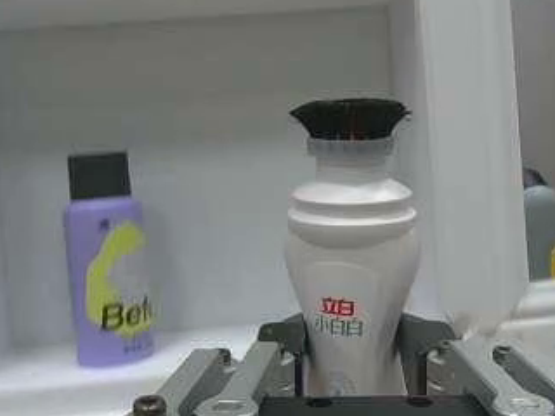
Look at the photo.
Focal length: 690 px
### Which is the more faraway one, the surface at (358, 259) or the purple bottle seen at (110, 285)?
purple bottle seen at (110, 285)

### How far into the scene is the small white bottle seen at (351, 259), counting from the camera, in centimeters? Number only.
20.5

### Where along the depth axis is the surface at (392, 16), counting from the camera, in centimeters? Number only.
42.8

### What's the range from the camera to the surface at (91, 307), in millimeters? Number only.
386

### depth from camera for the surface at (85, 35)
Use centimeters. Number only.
44.8

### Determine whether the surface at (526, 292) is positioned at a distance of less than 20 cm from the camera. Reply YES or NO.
NO

